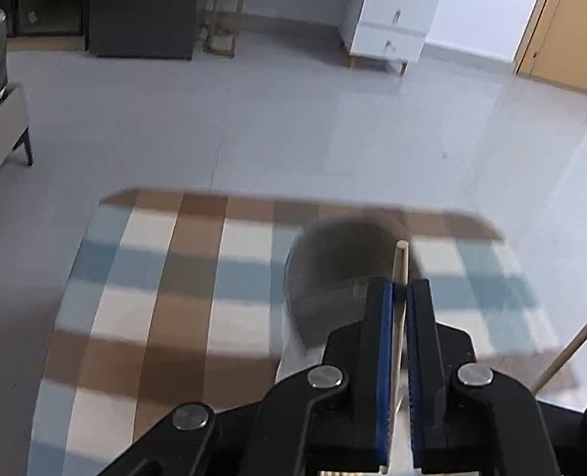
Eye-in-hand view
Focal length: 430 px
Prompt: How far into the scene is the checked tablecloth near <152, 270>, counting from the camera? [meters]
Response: 0.48 m.

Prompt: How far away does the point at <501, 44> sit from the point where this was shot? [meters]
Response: 2.23 m.

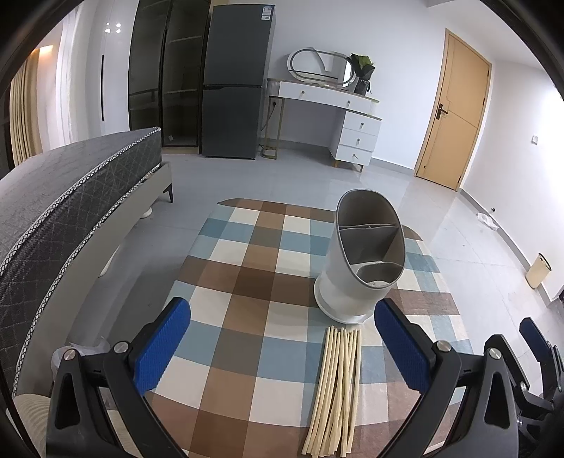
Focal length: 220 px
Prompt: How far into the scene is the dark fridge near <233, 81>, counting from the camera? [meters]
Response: 1.30 m.

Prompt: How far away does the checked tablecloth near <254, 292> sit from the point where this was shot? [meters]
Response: 0.35 m.

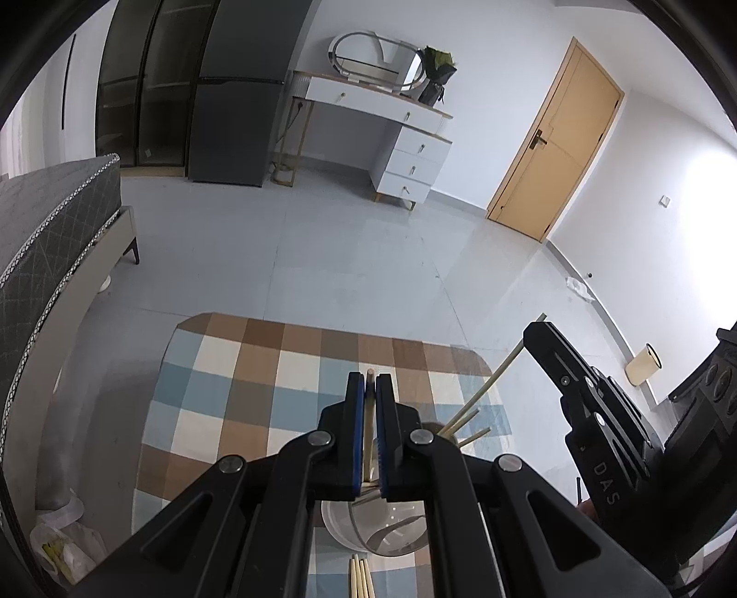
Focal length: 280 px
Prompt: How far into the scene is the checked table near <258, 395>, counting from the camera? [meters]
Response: 0.36 m.

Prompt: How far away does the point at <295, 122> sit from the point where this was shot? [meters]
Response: 1.57 m.

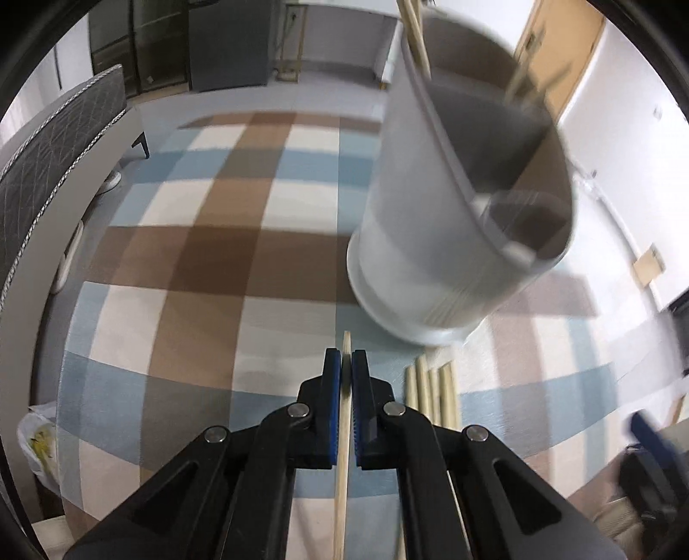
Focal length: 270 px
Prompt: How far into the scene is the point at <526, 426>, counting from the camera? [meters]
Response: 0.17 m.

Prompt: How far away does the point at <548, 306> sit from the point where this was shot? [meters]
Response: 0.24 m.

